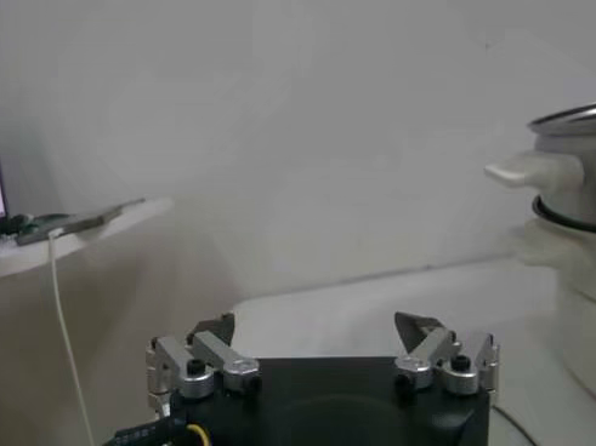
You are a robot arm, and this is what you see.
Q1. Need depth of the surface at (283,209) from the camera. A rough figure will do.
A1. 67 cm or so.

Q2. Any idea how far the surface at (333,96) is from the surface at (165,190)? A rough figure will do.
A2. The distance is about 33 cm.

Q3. How far away does the surface at (333,96) sit from the point where this was shot? A rough figure will do.
A3. It's 62 cm away.

Q4. How far away does the surface at (395,211) sit from the point where this was shot? A rough figure will do.
A4. It's about 65 cm away.

Q5. Is the surface at (180,325) less than 100 cm away from where the picture was taken? Yes or no?
A5. Yes.

Q6. What's the camera depth reading for the surface at (327,149)? A rough figure will do.
A6. About 64 cm from the camera.

Q7. Tell me the distance between the camera and the surface at (165,190). A rough figure will do.
A7. It's 70 cm away.

